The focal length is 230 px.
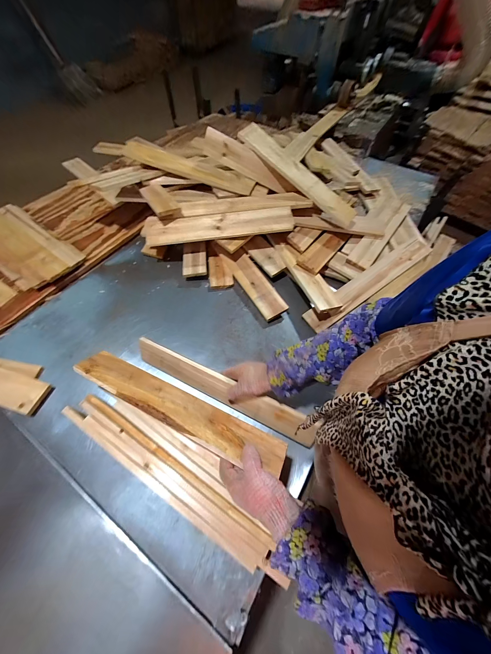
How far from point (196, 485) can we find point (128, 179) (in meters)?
0.964

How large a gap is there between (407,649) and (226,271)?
80.9 centimetres

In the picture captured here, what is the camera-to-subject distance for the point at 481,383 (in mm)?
177

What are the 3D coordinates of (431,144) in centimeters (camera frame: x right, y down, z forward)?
(117.8, -115.1, 148.0)

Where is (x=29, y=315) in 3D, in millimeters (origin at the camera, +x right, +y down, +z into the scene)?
(-658, -34, 713)

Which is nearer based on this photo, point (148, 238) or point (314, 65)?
point (148, 238)

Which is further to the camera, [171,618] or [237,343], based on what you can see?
[237,343]

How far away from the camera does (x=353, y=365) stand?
318mm

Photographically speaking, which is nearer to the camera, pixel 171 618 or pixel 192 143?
pixel 171 618

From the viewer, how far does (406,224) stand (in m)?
0.898

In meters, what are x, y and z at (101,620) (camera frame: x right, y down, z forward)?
(-0.253, 0.516, 0.411)

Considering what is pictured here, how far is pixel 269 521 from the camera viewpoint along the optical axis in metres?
0.338

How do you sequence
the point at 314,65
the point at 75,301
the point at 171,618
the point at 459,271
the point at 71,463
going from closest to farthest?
1. the point at 459,271
2. the point at 171,618
3. the point at 71,463
4. the point at 75,301
5. the point at 314,65

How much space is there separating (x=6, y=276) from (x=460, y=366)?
1.112 meters

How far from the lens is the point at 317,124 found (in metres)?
1.038

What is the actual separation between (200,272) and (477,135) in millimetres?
1893

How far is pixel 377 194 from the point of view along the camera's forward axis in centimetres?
99.7

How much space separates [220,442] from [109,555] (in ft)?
1.079

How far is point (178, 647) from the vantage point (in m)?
0.405

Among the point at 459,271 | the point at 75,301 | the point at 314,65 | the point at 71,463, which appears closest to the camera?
the point at 459,271

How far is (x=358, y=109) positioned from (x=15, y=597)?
1966 mm

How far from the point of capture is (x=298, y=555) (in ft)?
1.001

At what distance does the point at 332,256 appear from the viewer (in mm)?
800
